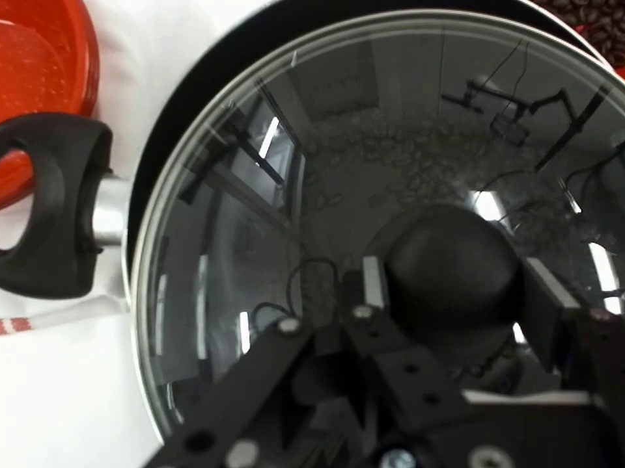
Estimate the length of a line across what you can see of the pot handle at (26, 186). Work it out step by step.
Physical span ≈ 8.2 cm
Opposite edges: (16, 293), (34, 113)
Span in pixels = √((34 − 16)² + (293 − 113)²) = 181 px
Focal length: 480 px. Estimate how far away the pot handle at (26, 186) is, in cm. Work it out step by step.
Distance = focal length × physical span ÷ span in pixels = 480 × 8.2 ÷ 181 = 21.7 cm
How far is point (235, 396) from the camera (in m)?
0.09
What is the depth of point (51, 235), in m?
0.21
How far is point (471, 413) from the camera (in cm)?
8.4
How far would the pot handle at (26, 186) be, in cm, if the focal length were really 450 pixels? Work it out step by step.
Distance = focal length × physical span ÷ span in pixels = 450 × 8.2 ÷ 181 = 20.4 cm
